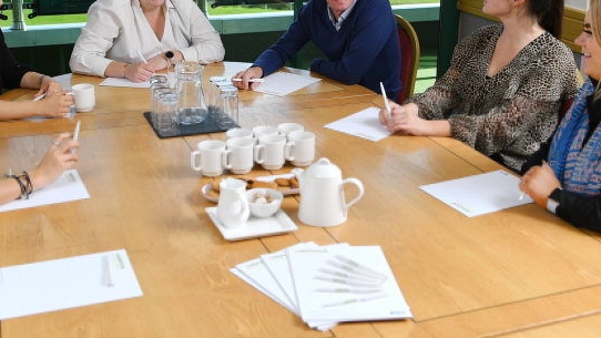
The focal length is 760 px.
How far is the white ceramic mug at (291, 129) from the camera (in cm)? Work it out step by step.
Edge pixels: (277, 128), (303, 128)
True span ~ 7.6 cm
Apparent span = 303 - 277 = 26 px
Distance = focal length * true span / apparent span = 760 * 7.6 / 26 = 222.2 cm
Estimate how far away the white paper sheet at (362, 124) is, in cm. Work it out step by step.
Edge pixels: (326, 128), (377, 108)
True span ~ 17.5 cm
Apparent span = sqrt((377 - 326)**2 + (128 - 108)**2) = 55 px
Distance = focal length * true span / apparent span = 760 * 17.5 / 55 = 241.8 cm
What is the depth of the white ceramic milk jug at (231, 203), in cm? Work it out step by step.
Edge pixels: (235, 178), (231, 228)
True span ~ 10.9 cm
Apparent span = sqrt((235 - 231)**2 + (228 - 178)**2) = 50 px
Distance = focal length * true span / apparent span = 760 * 10.9 / 50 = 165.7 cm
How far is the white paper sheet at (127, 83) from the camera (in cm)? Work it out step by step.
Edge pixels: (101, 81), (149, 84)
True span ~ 19.2 cm
Apparent span = sqrt((149 - 101)**2 + (84 - 81)**2) = 48 px
Distance = focal length * true span / apparent span = 760 * 19.2 / 48 = 304.0 cm
